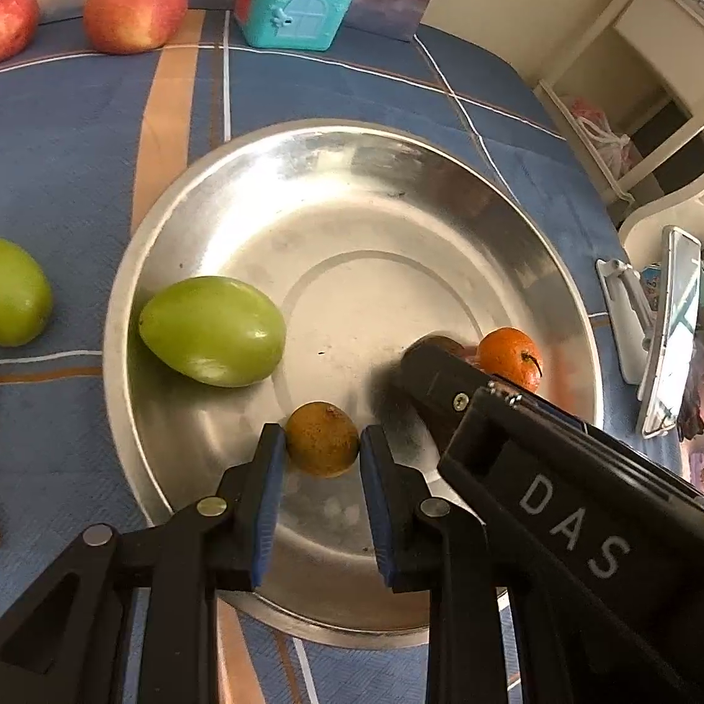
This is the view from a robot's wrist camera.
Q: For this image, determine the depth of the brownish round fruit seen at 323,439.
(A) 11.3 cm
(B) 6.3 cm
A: A
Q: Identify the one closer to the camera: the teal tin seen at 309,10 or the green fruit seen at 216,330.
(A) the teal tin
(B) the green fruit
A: B
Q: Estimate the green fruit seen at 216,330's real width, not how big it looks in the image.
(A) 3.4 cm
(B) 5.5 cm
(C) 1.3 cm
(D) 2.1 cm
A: A
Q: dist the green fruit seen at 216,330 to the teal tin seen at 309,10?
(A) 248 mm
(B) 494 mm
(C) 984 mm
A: A
